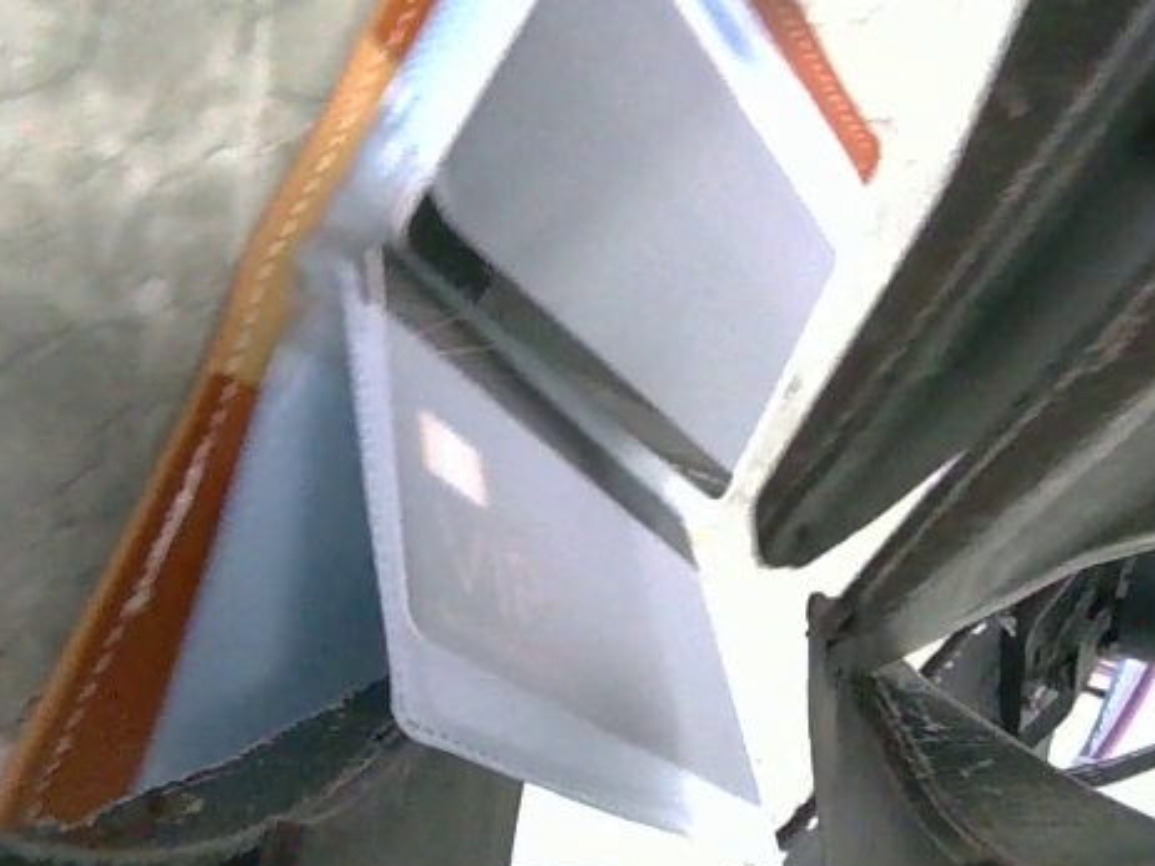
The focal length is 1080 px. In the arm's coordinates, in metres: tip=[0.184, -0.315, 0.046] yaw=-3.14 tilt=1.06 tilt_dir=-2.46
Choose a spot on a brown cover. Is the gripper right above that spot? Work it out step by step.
Brown cover: pixel (76, 759)
Going straight down, the gripper lands at: (497, 556)
Offset right in the picture ≈ -0.064 m
Offset up in the picture ≈ -0.005 m
Picture right, in the arm's axes = (cos(yaw), sin(yaw)) = (cos(-3.14), sin(-3.14)) = (-1.000, -0.002)
Picture up, in the arm's axes = (-sin(yaw), cos(yaw)) = (0.002, -1.000)
Move = offset right × picture right + offset up × picture up = -0.064 × (-1.000, -0.002) + (-0.005) × (0.002, -1.000) = (0.064, 0.005) m
New position = tip + move = (0.184, -0.315) + (0.064, 0.005) = (0.248, -0.310) m
Length of the move = √(0.064² + 0.005²) = 0.064 m
Lined up (within 0.02 m)? 0.064 ≥ 0.02, so no
